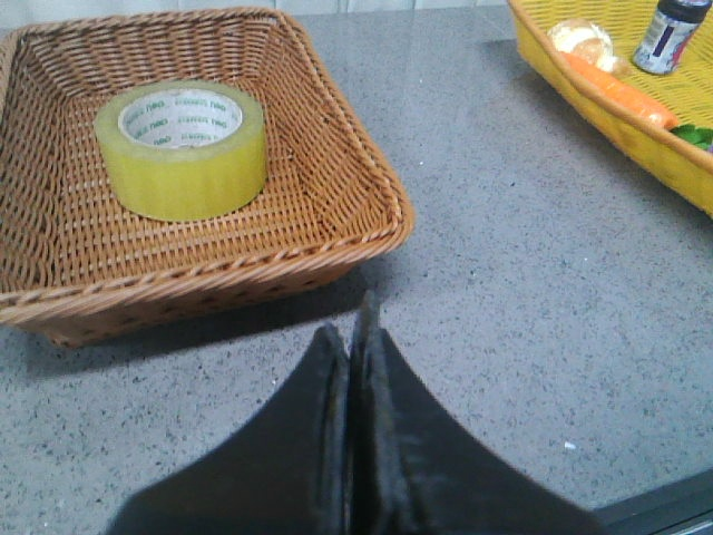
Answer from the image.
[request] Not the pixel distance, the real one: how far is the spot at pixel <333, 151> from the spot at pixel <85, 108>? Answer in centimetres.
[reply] Roughly 23.9 centimetres.
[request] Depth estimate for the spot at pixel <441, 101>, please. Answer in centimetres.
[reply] It's 55.3 centimetres away.
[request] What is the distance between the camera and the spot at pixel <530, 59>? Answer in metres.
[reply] Around 0.571 metres.
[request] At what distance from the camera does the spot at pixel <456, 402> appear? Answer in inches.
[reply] It's 11.8 inches away.
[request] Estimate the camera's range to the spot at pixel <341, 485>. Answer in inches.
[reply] Around 2.9 inches.
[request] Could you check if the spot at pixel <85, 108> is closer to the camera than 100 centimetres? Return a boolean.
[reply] True
